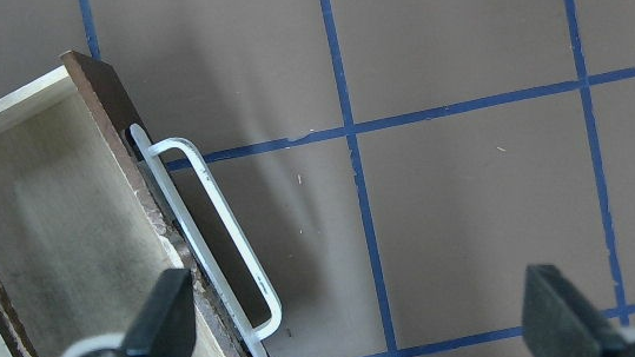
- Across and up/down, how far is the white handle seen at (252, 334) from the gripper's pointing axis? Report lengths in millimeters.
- left: 65 millimeters, then down: 149 millimeters
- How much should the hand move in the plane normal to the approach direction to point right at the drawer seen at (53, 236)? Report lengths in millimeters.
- left: 243 millimeters, then down: 101 millimeters
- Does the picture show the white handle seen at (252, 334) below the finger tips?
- yes
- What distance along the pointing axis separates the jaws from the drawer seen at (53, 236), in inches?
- about 11.4 inches
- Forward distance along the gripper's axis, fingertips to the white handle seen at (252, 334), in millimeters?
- about 222 millimeters
